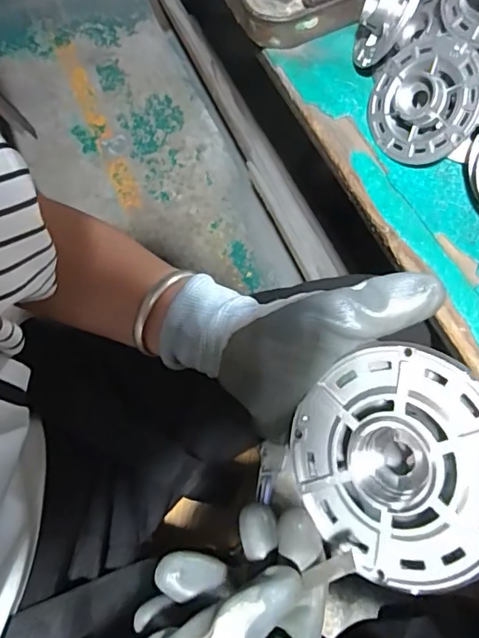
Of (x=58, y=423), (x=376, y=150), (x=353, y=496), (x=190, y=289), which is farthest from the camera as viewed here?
(x=376, y=150)

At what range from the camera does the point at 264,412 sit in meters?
0.287

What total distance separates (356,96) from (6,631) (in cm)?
50.9

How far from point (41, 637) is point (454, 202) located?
17.60 inches

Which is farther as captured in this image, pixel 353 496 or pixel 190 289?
pixel 190 289

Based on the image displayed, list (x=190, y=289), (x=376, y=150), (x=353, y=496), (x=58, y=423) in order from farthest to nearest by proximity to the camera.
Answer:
1. (x=376, y=150)
2. (x=58, y=423)
3. (x=190, y=289)
4. (x=353, y=496)

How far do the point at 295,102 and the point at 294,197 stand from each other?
543 mm

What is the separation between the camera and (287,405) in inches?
10.98

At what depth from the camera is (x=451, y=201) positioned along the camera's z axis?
437 mm

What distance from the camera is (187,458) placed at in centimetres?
45.0

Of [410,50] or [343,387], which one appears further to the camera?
[410,50]

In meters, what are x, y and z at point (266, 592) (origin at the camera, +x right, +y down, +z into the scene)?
(0.013, 0.113, 0.229)

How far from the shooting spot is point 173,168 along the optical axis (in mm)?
1321

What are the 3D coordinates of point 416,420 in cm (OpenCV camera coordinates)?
(8.5, 4.6, 23.9)

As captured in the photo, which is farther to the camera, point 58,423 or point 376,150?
point 376,150

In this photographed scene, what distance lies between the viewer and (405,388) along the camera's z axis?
0.798 feet

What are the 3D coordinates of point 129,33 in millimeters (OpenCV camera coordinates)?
(-328, -879, 1488)

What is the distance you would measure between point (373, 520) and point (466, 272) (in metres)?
0.253

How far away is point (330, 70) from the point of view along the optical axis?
19.63 inches

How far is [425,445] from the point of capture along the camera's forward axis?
0.235 metres

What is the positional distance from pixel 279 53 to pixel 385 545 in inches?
18.76

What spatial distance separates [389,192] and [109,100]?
3.951 feet

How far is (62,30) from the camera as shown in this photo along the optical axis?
1.534m
